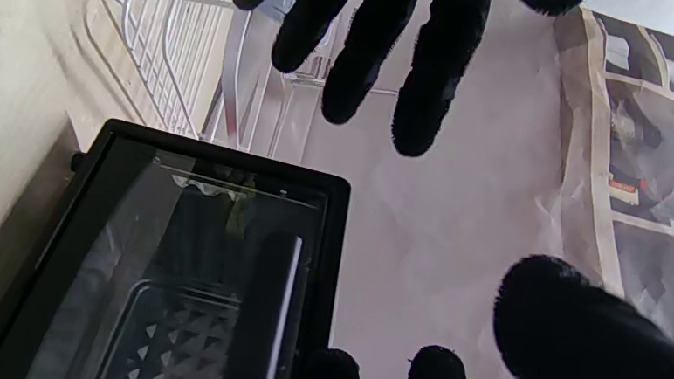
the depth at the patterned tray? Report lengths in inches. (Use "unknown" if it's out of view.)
approximately 10.1 inches
